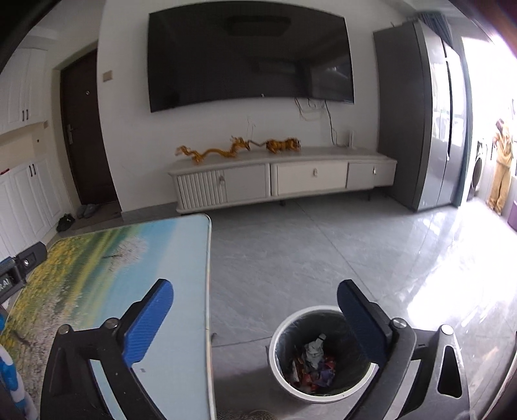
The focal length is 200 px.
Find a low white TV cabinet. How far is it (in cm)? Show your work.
Position in the image: (310, 176)
Endpoints: (280, 151), (286, 198)
Span in the image = sqrt((286 - 280)^2 + (198 - 151)^2) = 47 px
Actual span: about 32.4 cm
Depth = focal length * actual span / span in the image = 200 * 32.4 / 47 = 137.9 cm
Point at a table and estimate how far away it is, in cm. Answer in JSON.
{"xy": [181, 265], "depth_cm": 33.2}
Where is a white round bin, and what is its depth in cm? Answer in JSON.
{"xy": [279, 336], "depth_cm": 40.2}
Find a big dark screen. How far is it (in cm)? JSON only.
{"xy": [249, 55], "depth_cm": 98.7}
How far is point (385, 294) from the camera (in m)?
0.728
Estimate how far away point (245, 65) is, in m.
1.029
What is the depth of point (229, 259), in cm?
102.3
